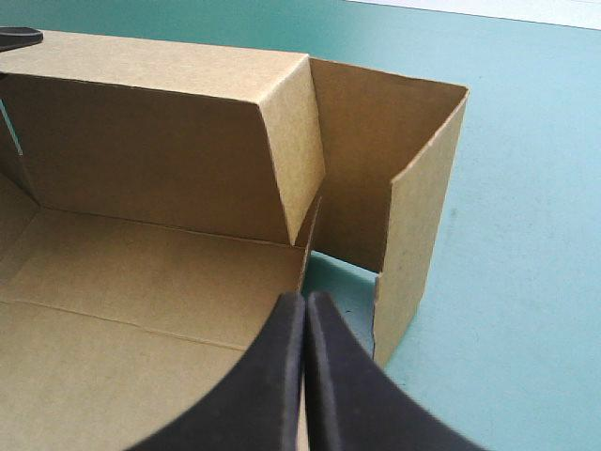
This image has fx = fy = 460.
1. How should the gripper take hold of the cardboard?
Pinch a thin edge or flap gently so that the cardboard doesn't bend or crush.
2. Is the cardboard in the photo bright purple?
No, the cardboard is plain brown.
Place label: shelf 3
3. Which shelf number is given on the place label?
The label gives shelf 3.
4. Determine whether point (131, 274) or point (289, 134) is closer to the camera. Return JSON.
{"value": "point (289, 134)"}
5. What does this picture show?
Open brown cardboard with folded flaps or panels sits on a blue-green surface, with dark gripper parts at the bottom of the view.
